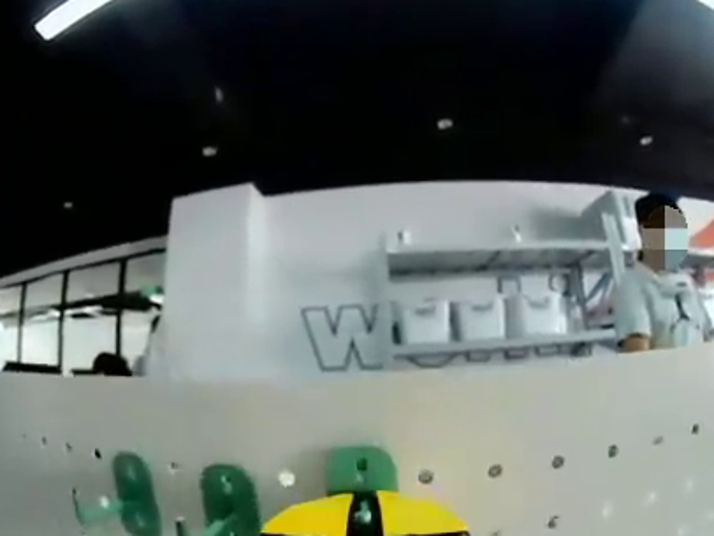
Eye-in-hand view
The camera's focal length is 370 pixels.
Operator: Depth reading at the point at 276,478?
[A] 12 centimeters
[B] 18 centimeters
Robot: [A] 12 centimeters
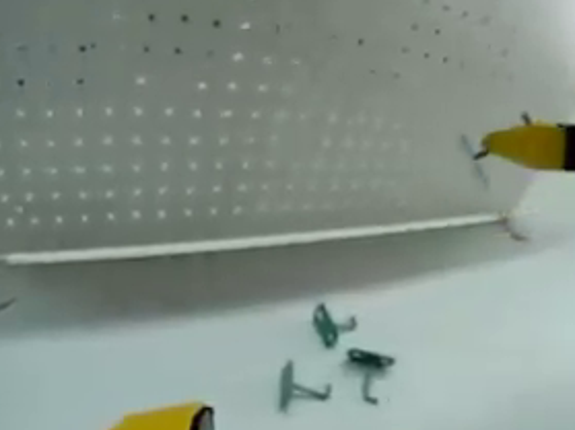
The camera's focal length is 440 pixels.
Operator: Depth reading at the point at 571,284?
[A] 52 centimeters
[B] 83 centimeters
Robot: [A] 52 centimeters
